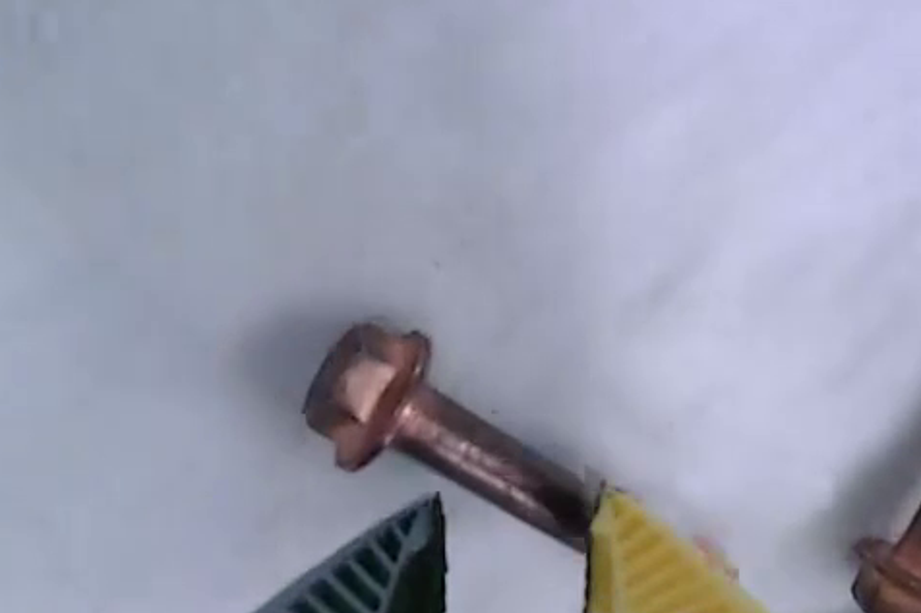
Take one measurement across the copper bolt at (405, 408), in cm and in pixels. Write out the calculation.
Actual size ≈ 4.2 cm
Opposite edges: (316, 377), (554, 461)
Apparent size = √((554 − 316)² + (461 − 377)²) = 252 px
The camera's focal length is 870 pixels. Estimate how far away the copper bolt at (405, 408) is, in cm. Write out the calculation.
Distance from the camera = focal length × actual size ÷ apparent size = 870 × 4.2 ÷ 252 = 14.5 cm
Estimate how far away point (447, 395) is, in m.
0.140
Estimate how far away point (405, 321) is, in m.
0.135
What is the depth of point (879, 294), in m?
0.144
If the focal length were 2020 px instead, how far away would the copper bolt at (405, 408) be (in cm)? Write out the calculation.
Distance from the camera = focal length × actual size ÷ apparent size = 2020 × 4.2 ÷ 252 = 33.7 cm
